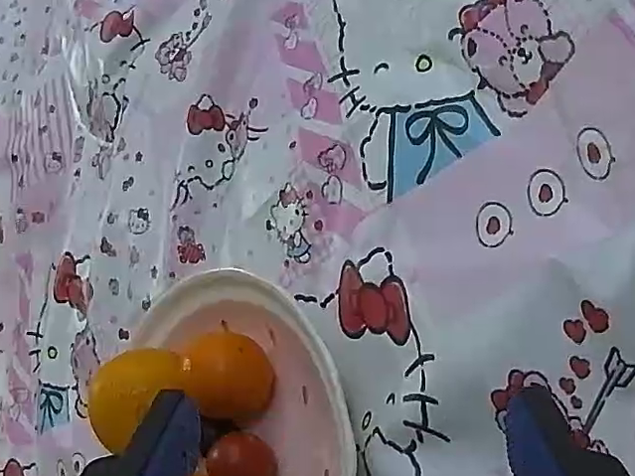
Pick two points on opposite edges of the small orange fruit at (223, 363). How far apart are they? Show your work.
Real size: about 4.4 cm
Edges: (212, 331), (244, 420)
Apparent size = sqrt((244 - 212)^2 + (420 - 331)^2) = 95 px
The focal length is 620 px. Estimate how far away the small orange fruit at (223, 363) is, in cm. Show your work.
Depth = focal length * real size / apparent size = 620 * 4.4 / 95 = 28.7 cm
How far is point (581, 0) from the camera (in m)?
0.196
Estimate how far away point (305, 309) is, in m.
0.272
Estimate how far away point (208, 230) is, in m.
0.330
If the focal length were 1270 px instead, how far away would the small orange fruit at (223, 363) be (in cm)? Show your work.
Depth = focal length * real size / apparent size = 1270 * 4.4 / 95 = 58.8 cm
